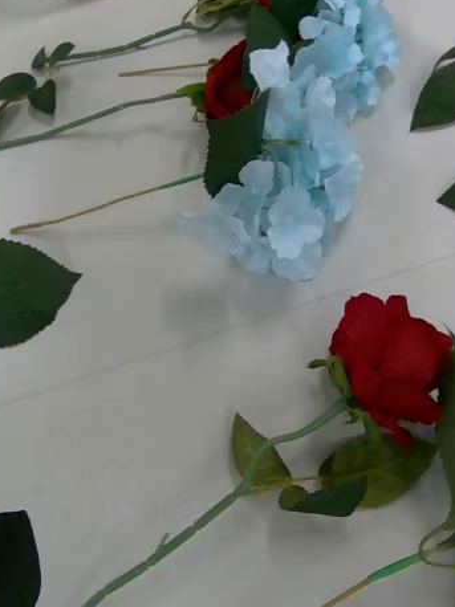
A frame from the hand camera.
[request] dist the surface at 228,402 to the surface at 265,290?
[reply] approx. 0.090 m
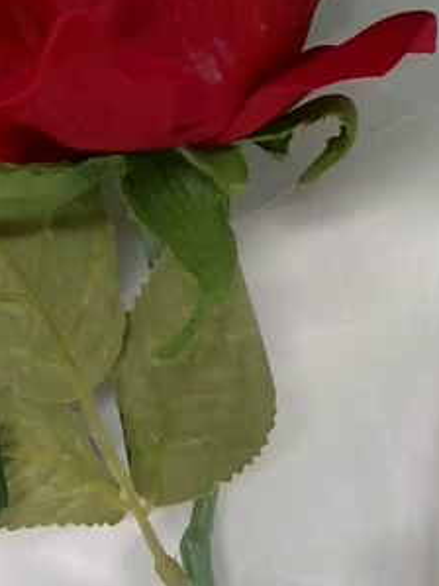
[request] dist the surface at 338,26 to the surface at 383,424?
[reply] approx. 0.086 m
